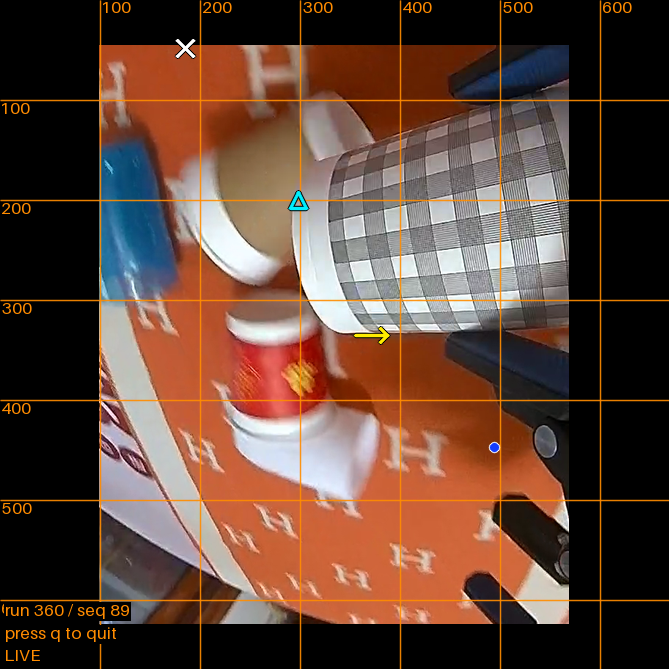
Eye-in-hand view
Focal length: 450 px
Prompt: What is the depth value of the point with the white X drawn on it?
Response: Approx. 0.225 m.

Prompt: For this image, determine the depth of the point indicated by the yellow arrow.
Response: Approx. 0.280 m.

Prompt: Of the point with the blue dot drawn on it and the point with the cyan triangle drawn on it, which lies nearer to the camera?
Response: The point with the cyan triangle drawn on it.

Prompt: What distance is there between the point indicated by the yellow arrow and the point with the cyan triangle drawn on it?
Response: Approx. 0.172 m.

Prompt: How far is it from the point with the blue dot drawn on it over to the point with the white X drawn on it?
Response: Approx. 0.336 m.

